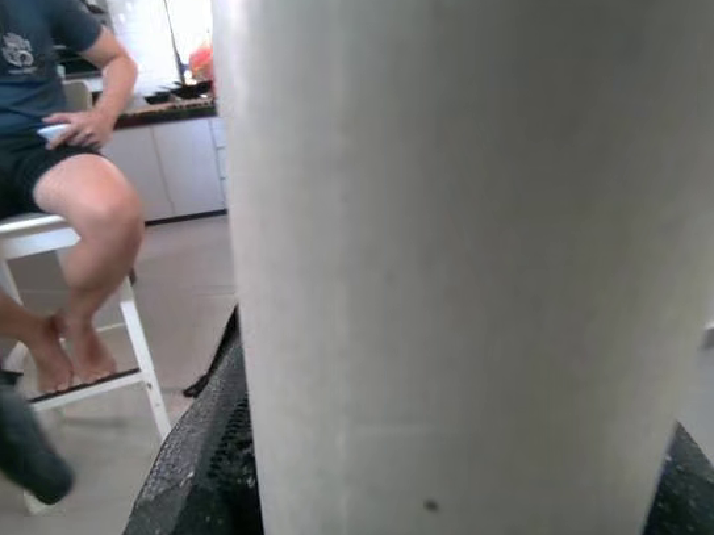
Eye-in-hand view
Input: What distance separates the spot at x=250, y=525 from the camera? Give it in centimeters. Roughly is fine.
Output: 6 cm.
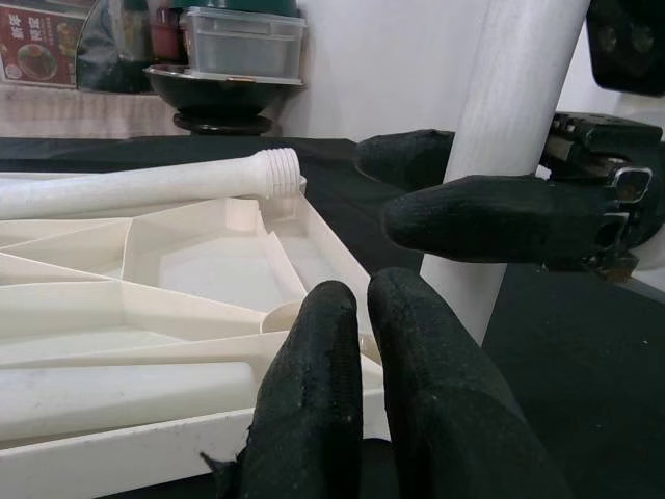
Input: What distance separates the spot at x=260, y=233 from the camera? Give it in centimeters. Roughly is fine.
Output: 40 cm.
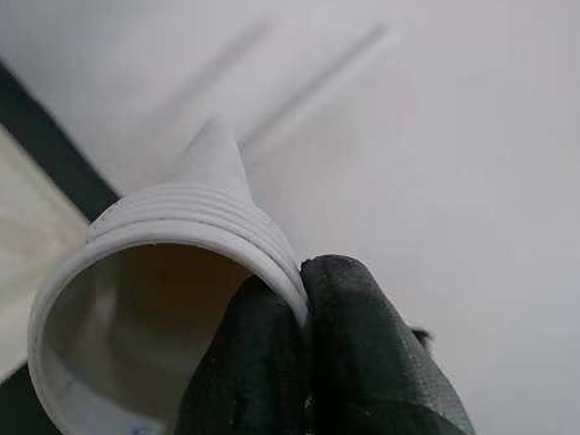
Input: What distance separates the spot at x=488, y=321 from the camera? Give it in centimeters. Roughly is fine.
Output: 83 cm.
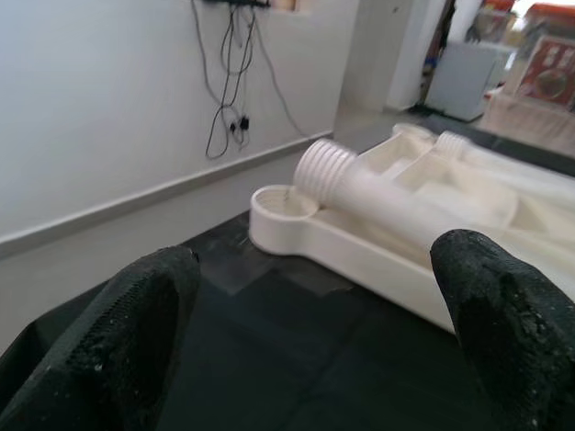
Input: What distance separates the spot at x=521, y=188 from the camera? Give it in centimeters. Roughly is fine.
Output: 39 cm.
